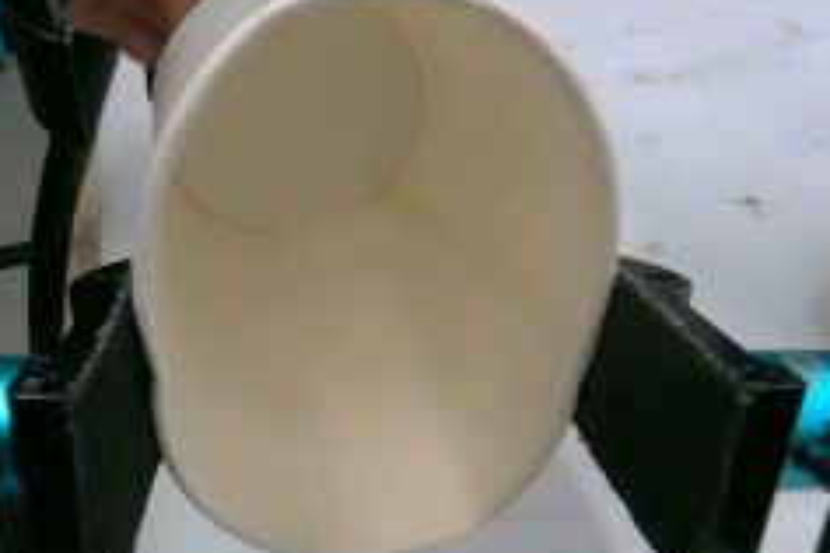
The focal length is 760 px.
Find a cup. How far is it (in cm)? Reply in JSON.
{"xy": [358, 369], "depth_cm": 13.0}
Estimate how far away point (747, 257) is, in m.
0.275
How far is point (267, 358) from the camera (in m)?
0.127
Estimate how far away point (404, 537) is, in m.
0.104
